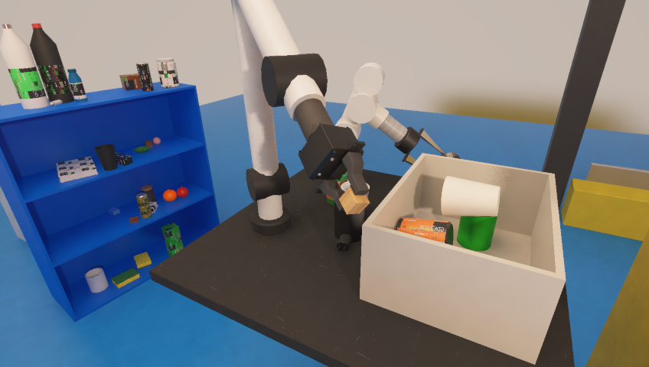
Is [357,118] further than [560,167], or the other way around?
[560,167]

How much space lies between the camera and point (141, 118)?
1933mm

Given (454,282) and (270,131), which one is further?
(270,131)

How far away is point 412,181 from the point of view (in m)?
0.833

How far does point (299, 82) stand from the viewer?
0.540 meters

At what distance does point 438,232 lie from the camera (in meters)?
0.703

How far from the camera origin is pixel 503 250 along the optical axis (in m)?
0.802

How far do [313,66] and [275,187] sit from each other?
1.168 feet

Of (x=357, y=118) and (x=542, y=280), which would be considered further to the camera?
(x=357, y=118)

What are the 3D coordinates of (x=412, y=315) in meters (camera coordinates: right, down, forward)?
(0.159, 0.240, 0.625)

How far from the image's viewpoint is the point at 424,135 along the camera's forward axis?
103.5cm

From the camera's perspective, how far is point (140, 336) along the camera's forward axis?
61.03 inches

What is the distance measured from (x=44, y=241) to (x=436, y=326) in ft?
6.135

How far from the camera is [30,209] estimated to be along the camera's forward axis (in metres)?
1.622

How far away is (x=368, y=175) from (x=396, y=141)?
8.78 inches

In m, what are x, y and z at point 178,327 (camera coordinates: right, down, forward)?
(-0.674, 0.667, 1.593)

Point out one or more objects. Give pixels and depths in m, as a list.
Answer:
- cup (469, 198): 0.725 m
- charger (344, 242): 0.801 m
- mug (476, 232): 0.782 m
- block (353, 202): 0.453 m

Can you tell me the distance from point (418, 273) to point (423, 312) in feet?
0.270
